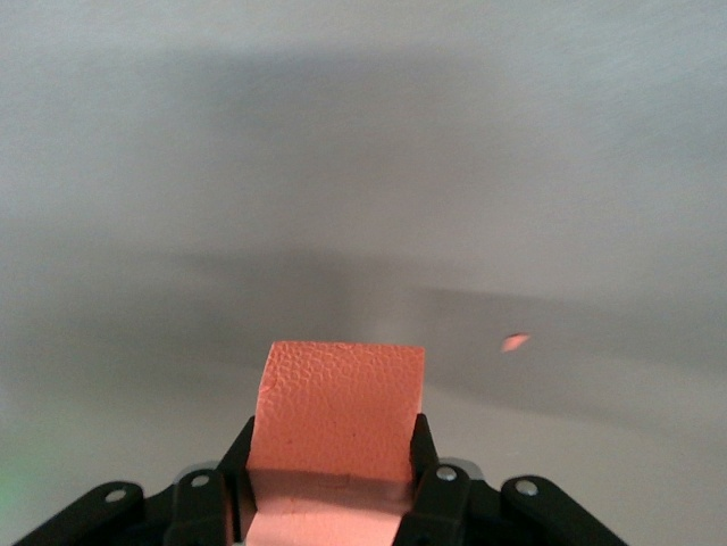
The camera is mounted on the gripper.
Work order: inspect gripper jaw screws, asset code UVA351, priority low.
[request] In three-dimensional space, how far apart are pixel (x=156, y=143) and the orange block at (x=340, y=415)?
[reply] About 197 mm
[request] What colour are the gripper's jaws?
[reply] Black
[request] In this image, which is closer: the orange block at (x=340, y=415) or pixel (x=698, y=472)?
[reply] The orange block at (x=340, y=415)
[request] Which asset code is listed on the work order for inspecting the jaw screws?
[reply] The asset code listed is UVA351.
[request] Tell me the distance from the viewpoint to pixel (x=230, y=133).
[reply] About 235 mm
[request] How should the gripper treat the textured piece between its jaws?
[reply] Hold it with a gentle, steady grip so it doesn't get dented or slip out.
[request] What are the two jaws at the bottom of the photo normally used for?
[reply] They are used to grasp and hold objects so they can be picked up and moved.
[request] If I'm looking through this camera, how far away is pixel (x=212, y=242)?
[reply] About 267 mm
